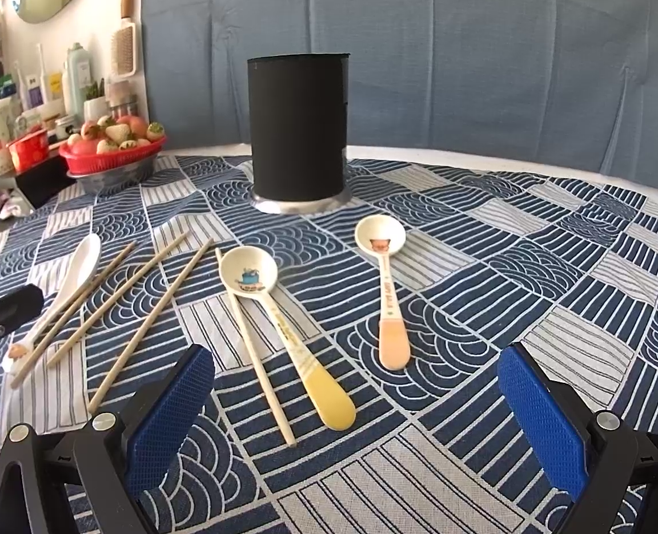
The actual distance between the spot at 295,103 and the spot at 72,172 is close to 35.9 cm.
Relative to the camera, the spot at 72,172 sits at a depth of 40.2 cm.
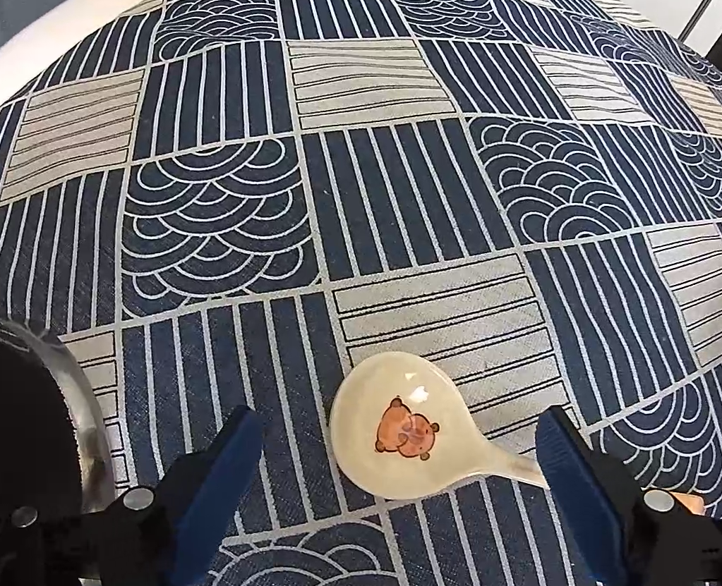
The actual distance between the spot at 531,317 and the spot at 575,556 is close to 8.9 cm.
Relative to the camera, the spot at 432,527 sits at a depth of 11.7 cm.
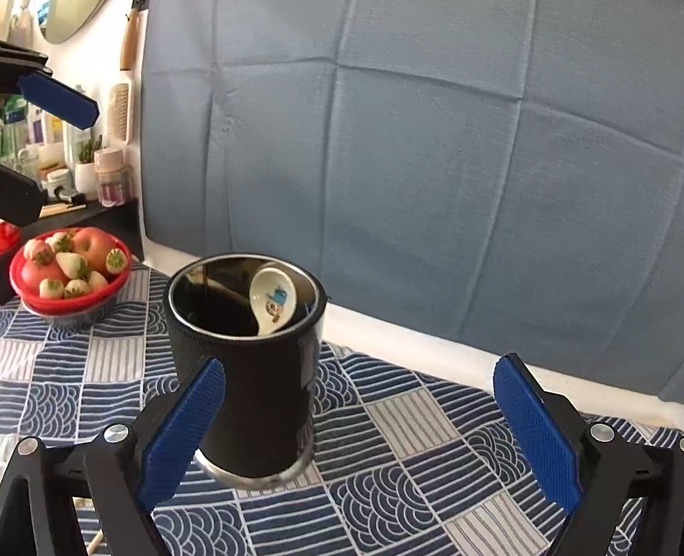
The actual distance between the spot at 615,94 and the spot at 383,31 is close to 26.2 cm.
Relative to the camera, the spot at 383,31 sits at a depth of 32.0 cm.
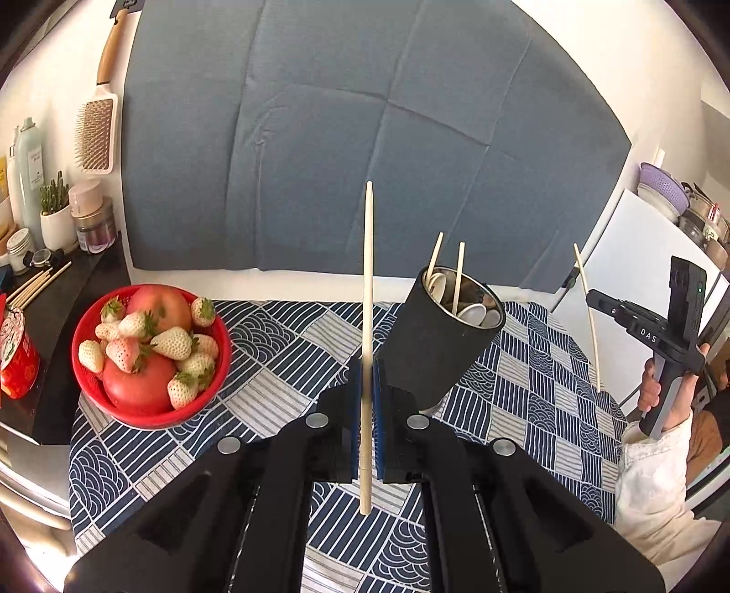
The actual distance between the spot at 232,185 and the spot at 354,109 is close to 20.3 cm.
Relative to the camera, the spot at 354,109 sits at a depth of 32.5 cm.
